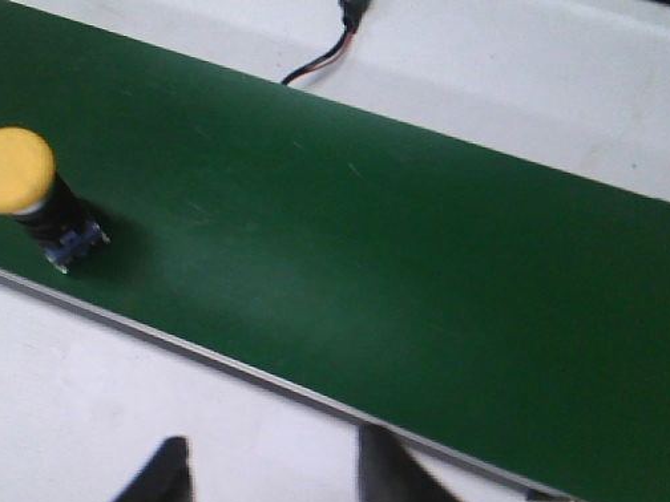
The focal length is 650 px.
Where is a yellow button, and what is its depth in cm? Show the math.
Pixel: (8, 169)
Opposite edges: (9, 128), (9, 213)
Size in the image = 213 - 128 = 85 px
Real size: about 3.4 cm
Depth = focal length * real size / size in the image = 650 * 3.4 / 85 = 26.0 cm
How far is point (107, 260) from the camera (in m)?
0.336
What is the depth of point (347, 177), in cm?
33.6
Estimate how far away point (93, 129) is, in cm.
35.7
